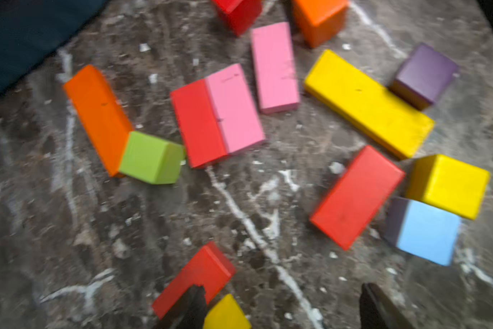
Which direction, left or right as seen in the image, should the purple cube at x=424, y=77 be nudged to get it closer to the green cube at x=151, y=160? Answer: Left.
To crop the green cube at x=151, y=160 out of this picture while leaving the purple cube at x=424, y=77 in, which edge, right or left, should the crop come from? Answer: Left.
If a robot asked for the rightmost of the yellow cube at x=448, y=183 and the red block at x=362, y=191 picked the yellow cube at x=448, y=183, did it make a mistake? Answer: No.
